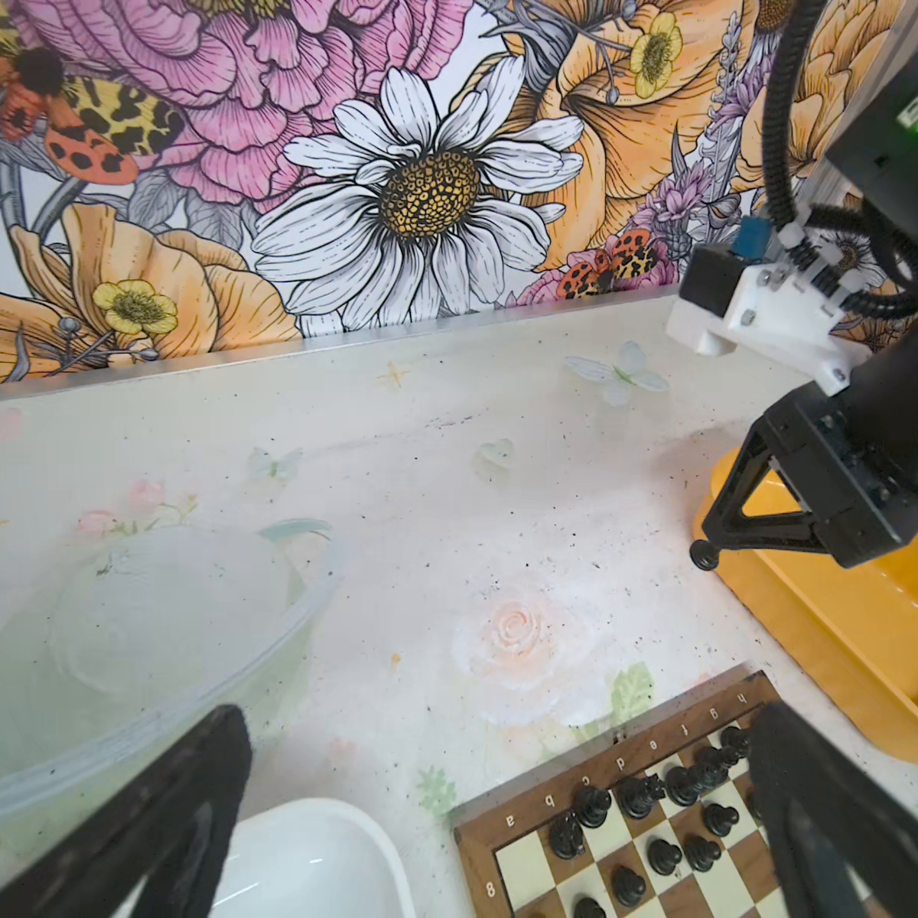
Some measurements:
For alignment with the board seen at 523,881, is a rightward move of the end effector required? -> yep
Give me the side offset to the black chessman seen at 594,801, measured from the fingertips. (in cm) -> 5.4 cm to the right
As viewed from the wrist camera, by how much is the board seen at 523,881 above or below the gripper's line? (in cm) -> 23.8 cm down
How much farther forward along the gripper's pointing direction is the black chessman seen at 594,801 than the fingertips? (in cm) -> 11.5 cm
